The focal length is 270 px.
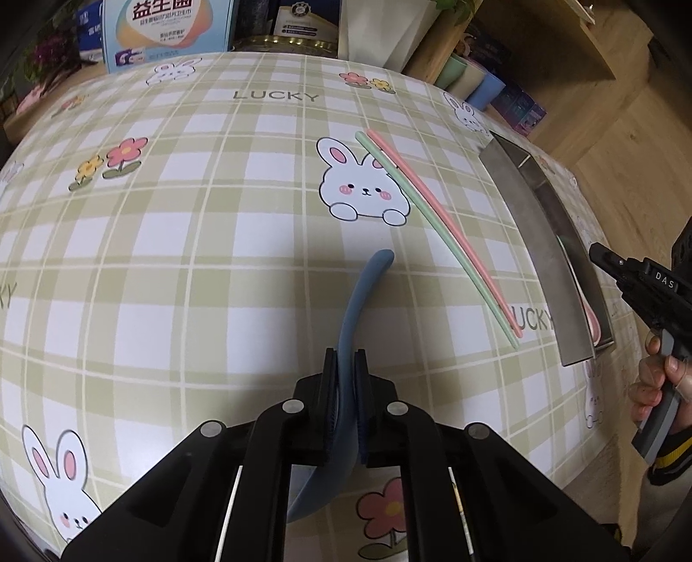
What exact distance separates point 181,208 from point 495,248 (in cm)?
24.9

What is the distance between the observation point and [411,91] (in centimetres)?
31.4

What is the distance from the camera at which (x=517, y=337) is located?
0.575ft

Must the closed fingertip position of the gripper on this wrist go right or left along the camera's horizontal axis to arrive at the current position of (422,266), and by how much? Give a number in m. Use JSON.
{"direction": "right", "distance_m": 0.053}

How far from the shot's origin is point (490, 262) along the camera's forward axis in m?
0.199

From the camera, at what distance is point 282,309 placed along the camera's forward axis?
0.135 metres

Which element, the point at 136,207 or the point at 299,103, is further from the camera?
the point at 299,103

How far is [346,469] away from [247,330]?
0.270 feet

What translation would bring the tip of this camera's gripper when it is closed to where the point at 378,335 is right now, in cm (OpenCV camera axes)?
(1.9, -0.9, 1.4)

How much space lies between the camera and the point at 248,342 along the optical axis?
0.123m

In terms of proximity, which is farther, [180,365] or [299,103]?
[299,103]

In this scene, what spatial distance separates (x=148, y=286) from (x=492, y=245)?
259 millimetres

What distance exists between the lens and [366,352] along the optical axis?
13.8 cm

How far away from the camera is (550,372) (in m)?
0.173

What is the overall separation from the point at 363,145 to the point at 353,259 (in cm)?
12.4

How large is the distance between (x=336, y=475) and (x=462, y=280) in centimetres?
15.0

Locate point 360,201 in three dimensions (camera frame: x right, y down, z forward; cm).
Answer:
(1.1, -6.1, 18.2)

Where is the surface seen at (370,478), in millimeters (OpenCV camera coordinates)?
(14, 97, 110)

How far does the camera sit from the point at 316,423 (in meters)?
0.074

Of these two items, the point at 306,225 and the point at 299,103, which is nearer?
the point at 306,225

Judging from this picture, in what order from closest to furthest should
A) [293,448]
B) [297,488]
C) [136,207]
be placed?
[293,448] → [297,488] → [136,207]

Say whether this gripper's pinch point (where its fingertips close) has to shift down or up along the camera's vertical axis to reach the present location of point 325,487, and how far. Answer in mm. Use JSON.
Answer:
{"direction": "down", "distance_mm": 54}

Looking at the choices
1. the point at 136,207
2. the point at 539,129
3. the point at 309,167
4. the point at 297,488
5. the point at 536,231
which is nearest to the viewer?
the point at 297,488

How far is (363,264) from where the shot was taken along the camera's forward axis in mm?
160

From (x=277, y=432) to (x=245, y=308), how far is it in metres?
0.077

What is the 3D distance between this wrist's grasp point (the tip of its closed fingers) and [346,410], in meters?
0.031

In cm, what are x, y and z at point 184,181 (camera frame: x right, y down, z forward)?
(-11.0, -7.3, 14.9)
